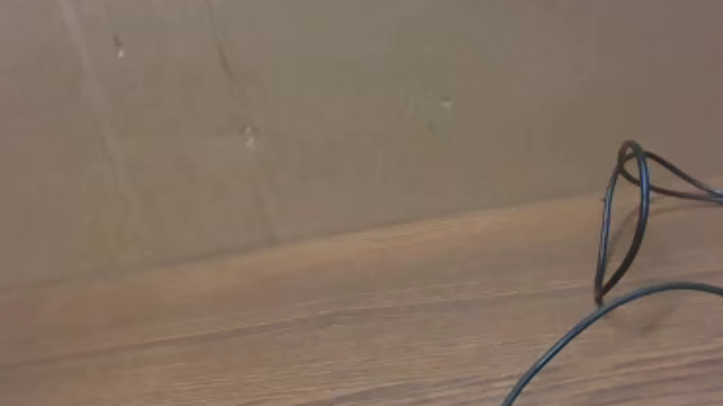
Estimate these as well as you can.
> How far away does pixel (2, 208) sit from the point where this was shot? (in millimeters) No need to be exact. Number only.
667
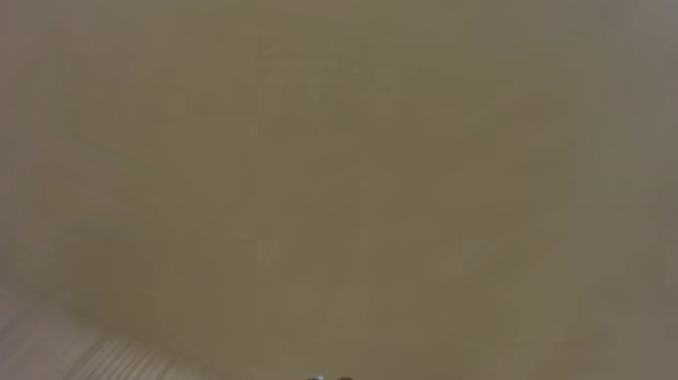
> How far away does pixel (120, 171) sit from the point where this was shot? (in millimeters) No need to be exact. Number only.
319
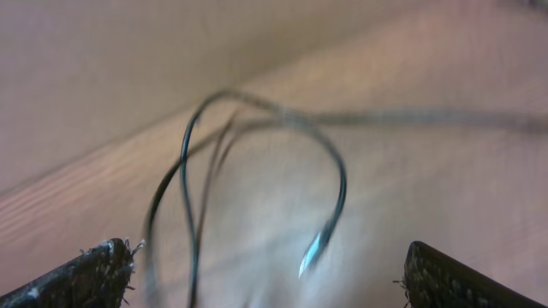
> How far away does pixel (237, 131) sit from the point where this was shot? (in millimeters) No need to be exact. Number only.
278
